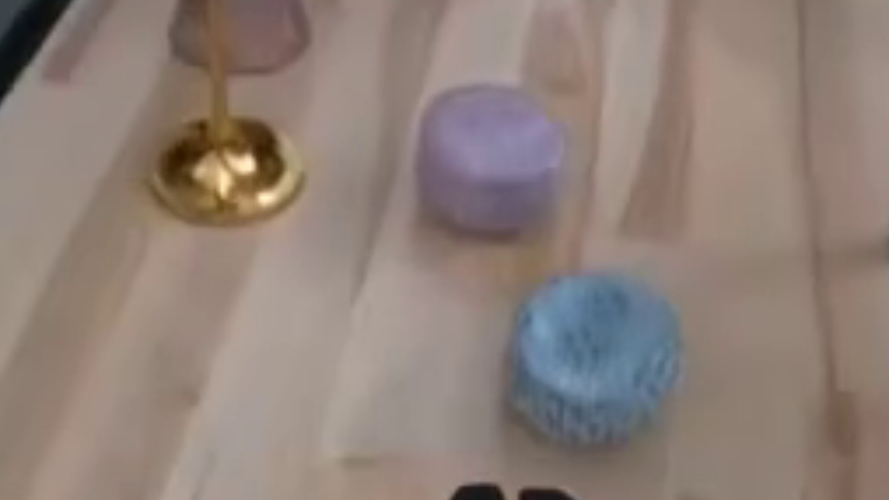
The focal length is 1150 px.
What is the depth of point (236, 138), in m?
0.49
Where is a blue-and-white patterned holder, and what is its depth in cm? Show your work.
Position in the image: (600, 330)
Opposite edges: (595, 274), (595, 445)
Size in the image = 445 − 274 = 171 px
Actual size ≈ 6.1 cm
Depth = focal length × actual size ÷ size in the image = 1150 × 6.1 ÷ 171 = 41.0 cm
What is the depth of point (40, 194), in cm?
47.8
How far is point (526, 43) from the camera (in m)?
0.57
